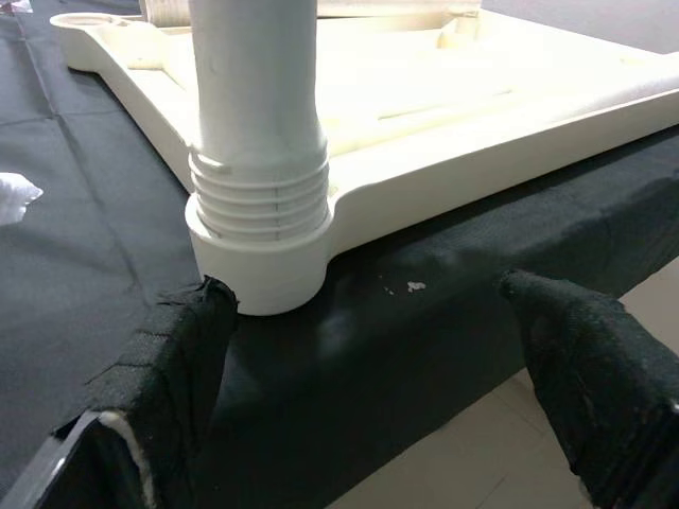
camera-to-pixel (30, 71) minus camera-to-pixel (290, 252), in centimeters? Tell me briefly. The front-to-back separation from pixel (290, 252) back to pixel (30, 71) is 22.4 centimeters.
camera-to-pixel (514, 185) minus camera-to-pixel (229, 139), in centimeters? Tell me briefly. The front-to-back separation from pixel (229, 139) back to pixel (514, 185) is 12.4 centimeters.
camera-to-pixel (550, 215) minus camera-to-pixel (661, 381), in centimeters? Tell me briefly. The front-to-back separation from pixel (661, 381) back to pixel (550, 215) is 17.5 centimeters.
